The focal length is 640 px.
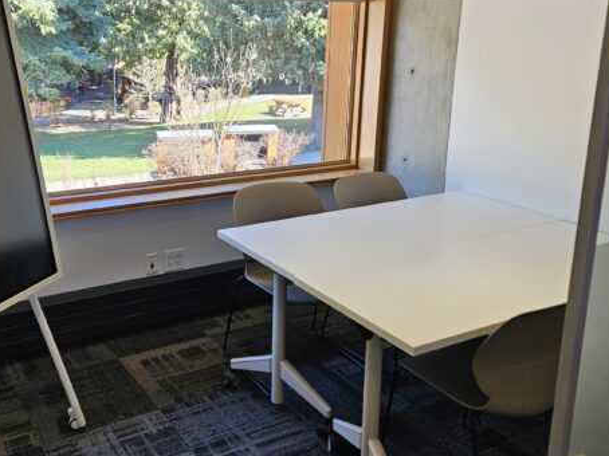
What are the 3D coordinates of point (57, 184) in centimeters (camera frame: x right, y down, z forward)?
(-128, -22, 323)

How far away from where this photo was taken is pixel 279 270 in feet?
7.91

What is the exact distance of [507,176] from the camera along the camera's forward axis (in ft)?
11.4

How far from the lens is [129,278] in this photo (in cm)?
343

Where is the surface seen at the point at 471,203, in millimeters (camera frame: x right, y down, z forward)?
(849, -135, 3411)

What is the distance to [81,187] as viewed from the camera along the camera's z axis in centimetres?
332

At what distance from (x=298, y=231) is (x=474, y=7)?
1637 mm

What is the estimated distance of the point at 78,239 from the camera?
319 centimetres

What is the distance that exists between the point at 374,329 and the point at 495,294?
20.1 inches

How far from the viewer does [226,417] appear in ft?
9.16

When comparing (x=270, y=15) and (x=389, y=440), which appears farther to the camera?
(x=270, y=15)

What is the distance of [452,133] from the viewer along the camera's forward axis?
368cm

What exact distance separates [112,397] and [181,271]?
91cm

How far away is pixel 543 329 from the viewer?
6.61 feet

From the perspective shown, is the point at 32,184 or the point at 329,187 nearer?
the point at 32,184

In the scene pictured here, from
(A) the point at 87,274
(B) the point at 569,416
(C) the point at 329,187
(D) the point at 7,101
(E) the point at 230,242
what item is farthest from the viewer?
(C) the point at 329,187

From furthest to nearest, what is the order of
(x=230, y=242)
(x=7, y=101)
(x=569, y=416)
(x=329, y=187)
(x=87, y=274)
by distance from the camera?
(x=329, y=187) > (x=87, y=274) > (x=230, y=242) > (x=7, y=101) > (x=569, y=416)

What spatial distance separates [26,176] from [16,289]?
1.36ft

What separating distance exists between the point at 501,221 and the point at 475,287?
88 cm

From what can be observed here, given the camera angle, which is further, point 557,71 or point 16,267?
point 557,71

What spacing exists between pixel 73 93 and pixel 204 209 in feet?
3.16

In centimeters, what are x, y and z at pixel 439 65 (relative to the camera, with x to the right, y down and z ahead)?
(76, -93, 369)

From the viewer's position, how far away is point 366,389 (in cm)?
237
